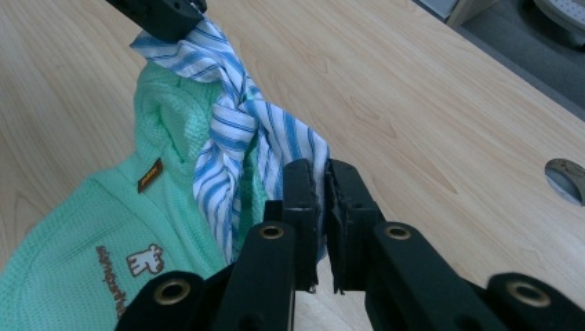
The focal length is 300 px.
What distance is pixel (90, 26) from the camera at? around 31.5cm
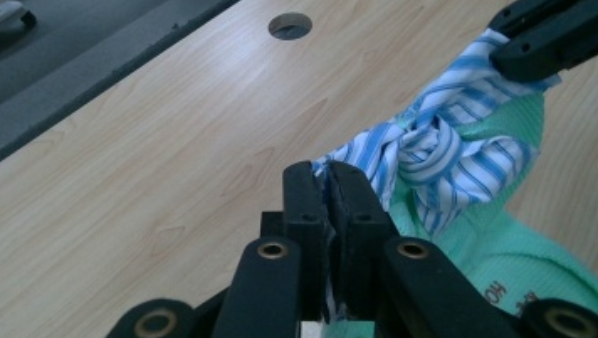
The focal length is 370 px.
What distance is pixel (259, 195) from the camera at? around 28.9cm
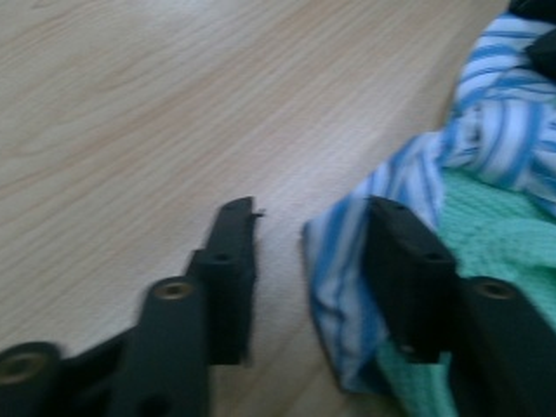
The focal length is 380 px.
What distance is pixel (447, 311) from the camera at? around 7.0cm
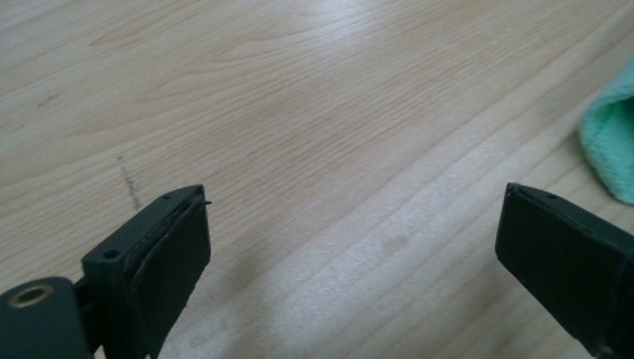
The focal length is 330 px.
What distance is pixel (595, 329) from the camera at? around 6.5cm
